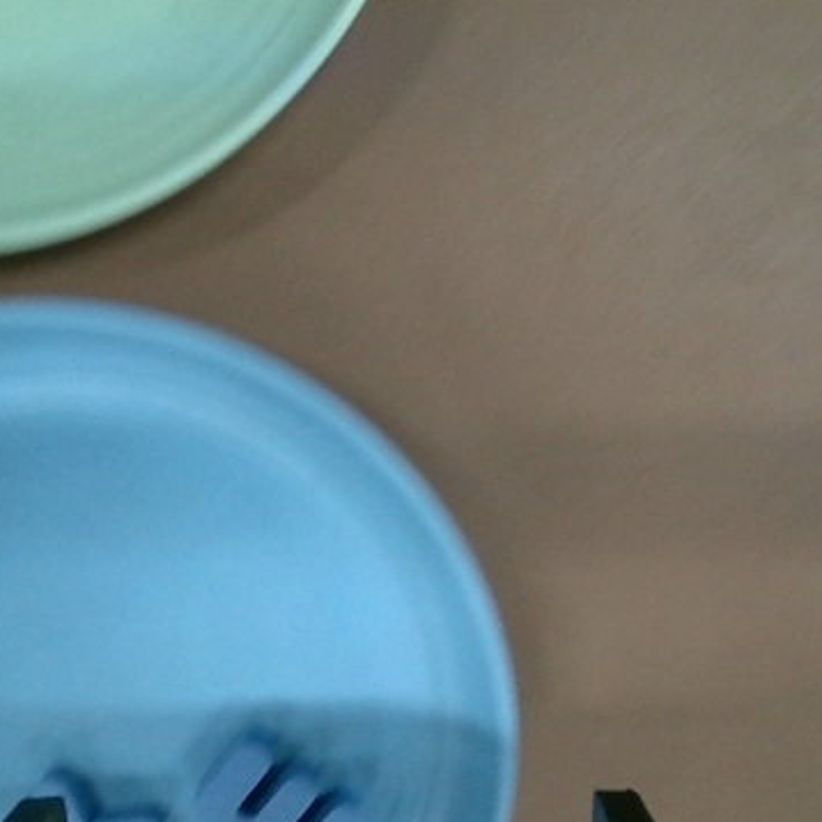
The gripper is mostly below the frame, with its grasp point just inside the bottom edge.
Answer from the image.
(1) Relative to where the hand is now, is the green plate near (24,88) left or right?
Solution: Left.
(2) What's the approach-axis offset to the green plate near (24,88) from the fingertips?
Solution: 4 cm.
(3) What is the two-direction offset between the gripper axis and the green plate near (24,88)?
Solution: 7 cm left, then 14 cm up.
